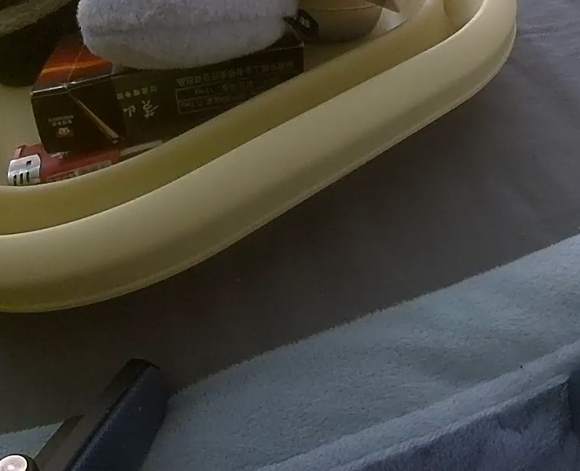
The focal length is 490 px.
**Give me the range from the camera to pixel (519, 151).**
140 millimeters from the camera.

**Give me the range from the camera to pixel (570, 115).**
146 millimeters from the camera.

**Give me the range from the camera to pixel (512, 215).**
126 millimeters from the camera.

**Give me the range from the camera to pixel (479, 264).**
117 millimeters from the camera.

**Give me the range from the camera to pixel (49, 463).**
74 millimeters from the camera.

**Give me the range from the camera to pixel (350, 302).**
118 millimeters from the camera.

